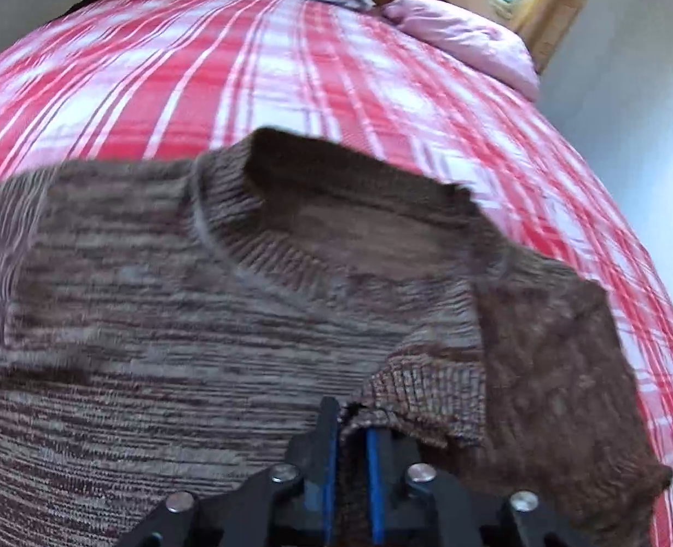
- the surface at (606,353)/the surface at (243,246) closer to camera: The surface at (243,246)
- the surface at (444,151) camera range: 29 cm
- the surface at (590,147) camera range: 142 cm
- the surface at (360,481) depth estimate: 10 cm
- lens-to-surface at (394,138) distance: 27 cm
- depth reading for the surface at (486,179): 29 cm
